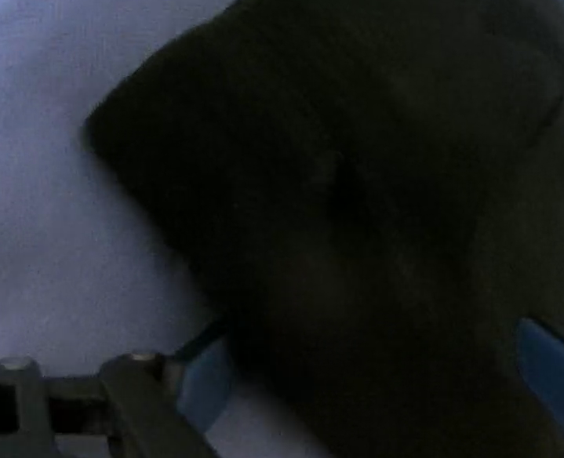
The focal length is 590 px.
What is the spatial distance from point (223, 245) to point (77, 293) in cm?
3.9

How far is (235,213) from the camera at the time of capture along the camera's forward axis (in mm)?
145

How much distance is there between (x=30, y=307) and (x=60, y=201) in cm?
2.6

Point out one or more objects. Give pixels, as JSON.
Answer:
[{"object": "pants", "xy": [376, 136]}]

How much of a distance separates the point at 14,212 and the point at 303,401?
93 millimetres

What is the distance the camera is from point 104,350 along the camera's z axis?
0.136m

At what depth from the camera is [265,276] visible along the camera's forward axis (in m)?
0.148

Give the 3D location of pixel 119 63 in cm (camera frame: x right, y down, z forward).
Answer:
(-4.5, -4.3, 14.9)

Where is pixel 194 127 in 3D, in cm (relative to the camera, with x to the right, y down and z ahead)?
(-2.2, -2.4, 14.1)

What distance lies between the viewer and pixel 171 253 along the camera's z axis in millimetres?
153

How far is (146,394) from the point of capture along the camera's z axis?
89 millimetres

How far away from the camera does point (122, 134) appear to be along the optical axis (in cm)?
14.0

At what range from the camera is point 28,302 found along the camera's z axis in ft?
0.412

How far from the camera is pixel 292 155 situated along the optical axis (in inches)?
5.73

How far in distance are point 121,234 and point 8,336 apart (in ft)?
0.129
